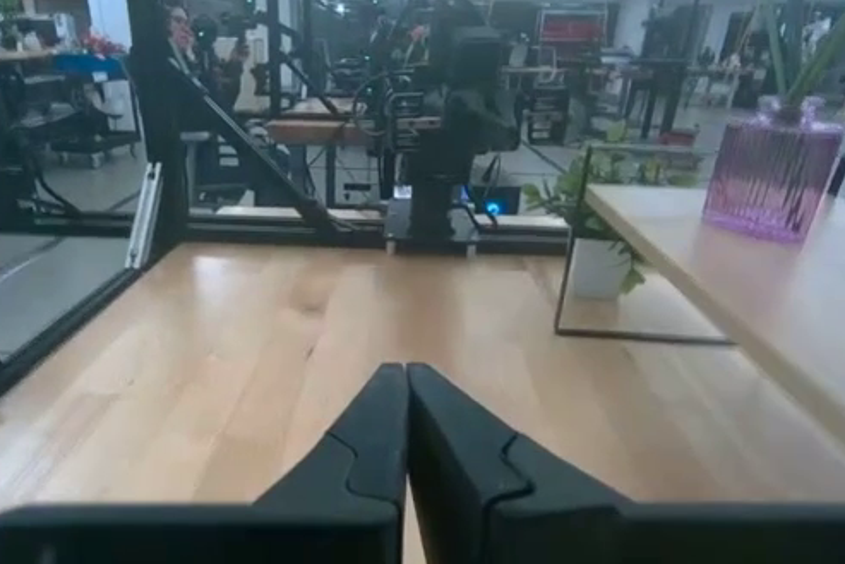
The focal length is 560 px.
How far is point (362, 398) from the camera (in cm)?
8.7
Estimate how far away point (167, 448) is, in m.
0.38
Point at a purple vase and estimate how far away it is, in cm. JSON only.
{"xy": [779, 148], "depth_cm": 34.1}
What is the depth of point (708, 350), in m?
0.51
